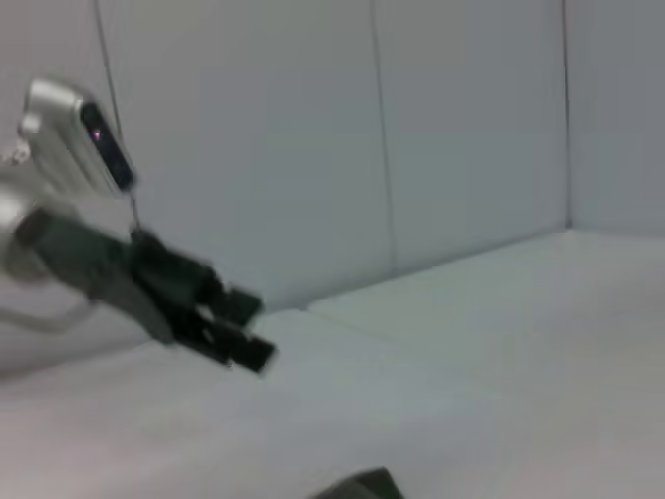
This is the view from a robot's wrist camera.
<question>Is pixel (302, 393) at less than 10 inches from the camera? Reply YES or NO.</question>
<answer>NO.</answer>
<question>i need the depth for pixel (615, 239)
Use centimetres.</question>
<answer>Approximately 107.5 centimetres.</answer>
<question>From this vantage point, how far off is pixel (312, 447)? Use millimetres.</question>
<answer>Approximately 507 millimetres.</answer>
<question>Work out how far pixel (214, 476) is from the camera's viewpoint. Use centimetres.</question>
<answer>Approximately 48.0 centimetres.</answer>
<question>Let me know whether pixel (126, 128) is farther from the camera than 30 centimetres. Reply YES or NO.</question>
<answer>YES.</answer>
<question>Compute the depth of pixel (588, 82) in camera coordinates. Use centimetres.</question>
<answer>Approximately 111.4 centimetres.</answer>
